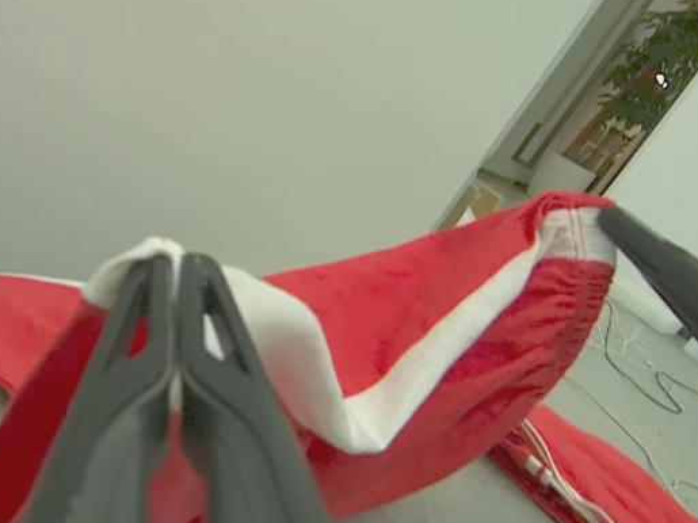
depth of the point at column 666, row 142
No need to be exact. 333 cm.
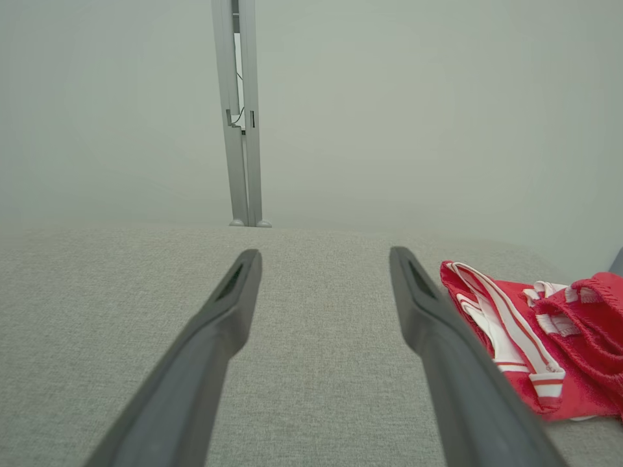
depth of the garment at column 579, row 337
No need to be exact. 27 cm.
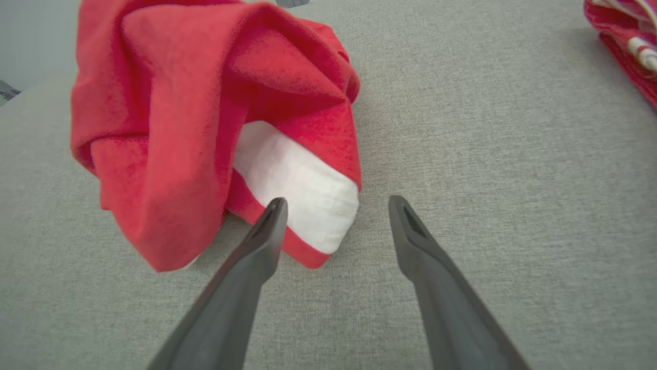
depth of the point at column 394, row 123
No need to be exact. 18 cm.
